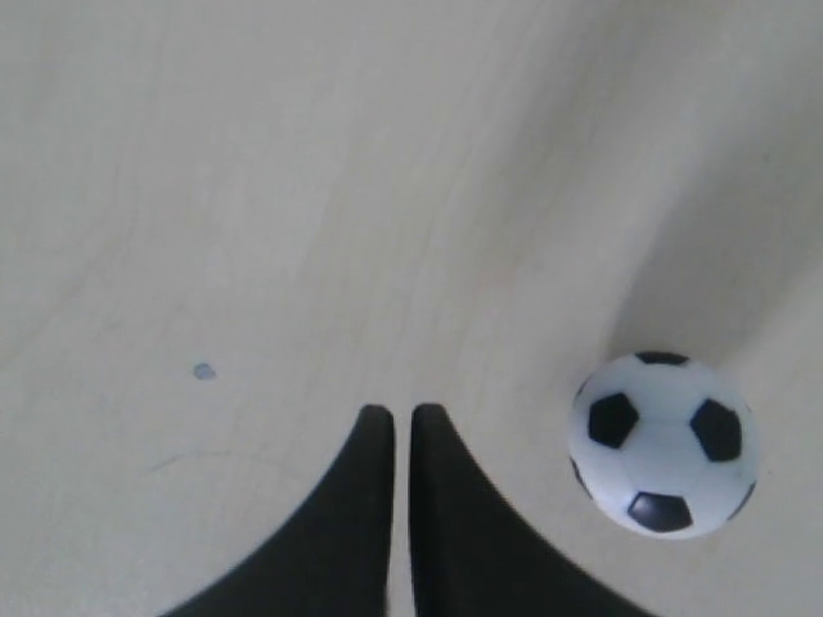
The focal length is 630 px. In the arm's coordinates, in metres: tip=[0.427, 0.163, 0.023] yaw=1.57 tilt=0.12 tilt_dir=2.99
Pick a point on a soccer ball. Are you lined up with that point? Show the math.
Soccer ball: pixel (661, 436)
Going straight down, the gripper lands at: (403, 395)
Gap right in the picture ≈ 0.045 m
Gap up in the picture ≈ 0.007 m, after correcting for the viewing angle (in raw pixels, the point is below the landing spot)
Picture right, in the arm's axes = (cos(yaw), sin(yaw)) = (cos(1.57), sin(1.57)) = (0.001, 1.000)
Picture up, in the arm's axes = (-sin(yaw), cos(yaw)) = (-1.000, 0.001)
Move = gap right × picture right + gap up × picture up = 0.045 × (0.001, 1.000) + 0.007 × (-1.000, 0.001) = (-0.007, 0.045) m
New position = tip + move = (0.427, 0.163) + (-0.007, 0.045) = (0.420, 0.208) m
Length of the move = √((-0.007)² + 0.045²) = 0.046 m
Lined up (within 0.02 m)? 0.046 ≥ 0.02, so no
